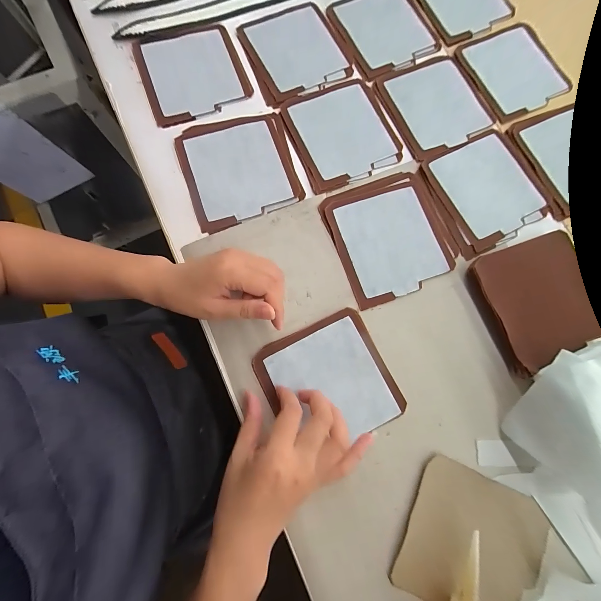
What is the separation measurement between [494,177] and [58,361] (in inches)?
19.66

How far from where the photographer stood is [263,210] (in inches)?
13.32

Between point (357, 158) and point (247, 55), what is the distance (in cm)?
21.1

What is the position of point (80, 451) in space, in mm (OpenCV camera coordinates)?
(-164, 113, 208)

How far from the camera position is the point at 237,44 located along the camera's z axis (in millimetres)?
382

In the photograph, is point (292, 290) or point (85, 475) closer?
point (85, 475)

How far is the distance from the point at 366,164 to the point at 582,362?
302 mm

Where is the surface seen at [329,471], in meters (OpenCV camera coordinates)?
(0.025, 0.147, 0.240)

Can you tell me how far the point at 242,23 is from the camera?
0.39m

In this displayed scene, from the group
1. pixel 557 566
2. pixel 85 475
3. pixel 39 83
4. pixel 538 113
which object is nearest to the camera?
pixel 85 475

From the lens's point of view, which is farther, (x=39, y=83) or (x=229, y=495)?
(x=39, y=83)

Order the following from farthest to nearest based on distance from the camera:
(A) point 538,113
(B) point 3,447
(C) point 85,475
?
(A) point 538,113 → (C) point 85,475 → (B) point 3,447

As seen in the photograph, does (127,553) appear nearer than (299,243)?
Yes

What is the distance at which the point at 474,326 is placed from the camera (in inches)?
12.71

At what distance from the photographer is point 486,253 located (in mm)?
328

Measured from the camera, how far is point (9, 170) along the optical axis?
54.3 centimetres

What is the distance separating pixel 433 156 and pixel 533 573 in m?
0.46

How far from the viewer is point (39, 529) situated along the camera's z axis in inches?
6.47

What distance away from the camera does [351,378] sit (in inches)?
11.85

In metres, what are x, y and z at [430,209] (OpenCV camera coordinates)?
(0.160, -0.113, 0.346)

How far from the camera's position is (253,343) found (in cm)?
30.9

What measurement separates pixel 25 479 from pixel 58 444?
26mm

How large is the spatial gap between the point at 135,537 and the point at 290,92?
0.50 m
